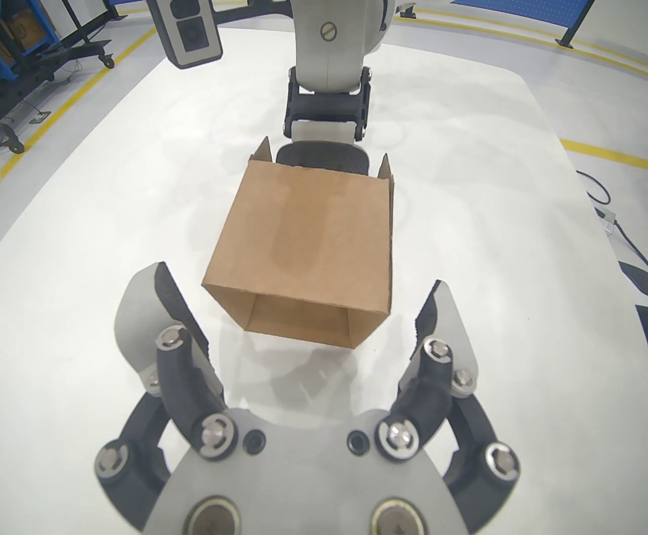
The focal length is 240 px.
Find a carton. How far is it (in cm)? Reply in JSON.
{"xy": [304, 244], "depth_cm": 11.5}
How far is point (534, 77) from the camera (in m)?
1.57
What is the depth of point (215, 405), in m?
0.07
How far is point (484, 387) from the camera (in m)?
0.16
